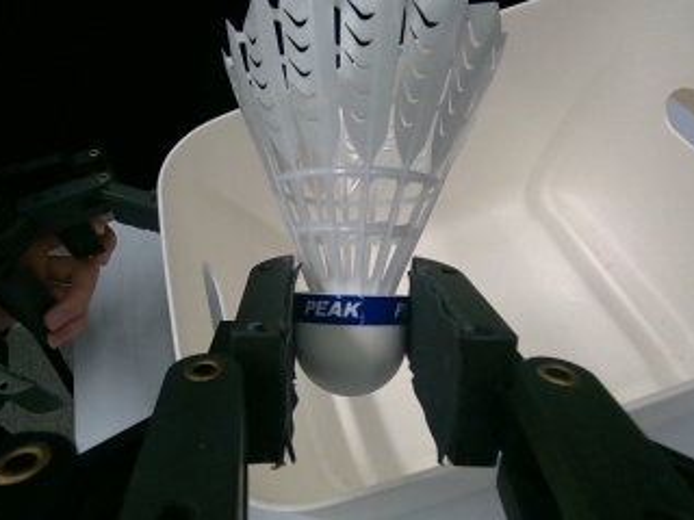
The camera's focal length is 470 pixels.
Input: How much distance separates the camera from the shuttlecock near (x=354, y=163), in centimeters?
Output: 7.7 cm.
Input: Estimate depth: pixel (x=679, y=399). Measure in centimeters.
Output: 14.0 cm.
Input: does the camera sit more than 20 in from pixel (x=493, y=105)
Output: No.
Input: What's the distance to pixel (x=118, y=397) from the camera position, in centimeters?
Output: 31.6 cm.
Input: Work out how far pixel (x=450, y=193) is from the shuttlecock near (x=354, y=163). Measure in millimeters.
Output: 269 mm.
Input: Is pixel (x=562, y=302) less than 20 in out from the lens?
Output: Yes.
